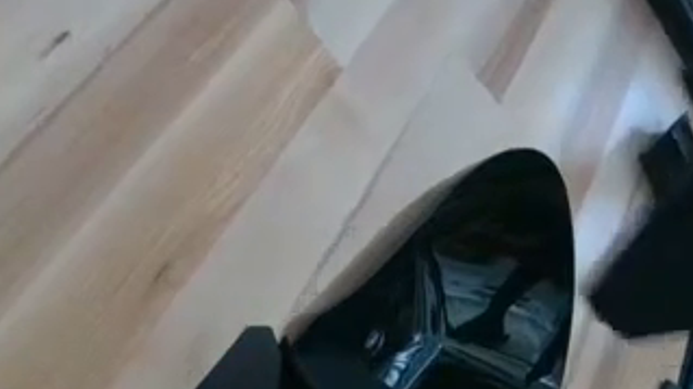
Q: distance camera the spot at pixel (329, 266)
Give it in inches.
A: 12.1 in, roughly.
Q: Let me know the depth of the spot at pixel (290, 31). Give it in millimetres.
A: About 320 mm from the camera.
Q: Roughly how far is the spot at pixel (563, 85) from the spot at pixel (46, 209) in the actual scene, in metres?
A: About 0.348 m, straight-line.
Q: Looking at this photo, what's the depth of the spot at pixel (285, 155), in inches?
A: It's roughly 11.9 in from the lens.
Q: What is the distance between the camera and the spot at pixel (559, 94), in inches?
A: It's roughly 18.4 in from the lens.
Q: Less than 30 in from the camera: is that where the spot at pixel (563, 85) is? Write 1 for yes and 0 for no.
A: 1
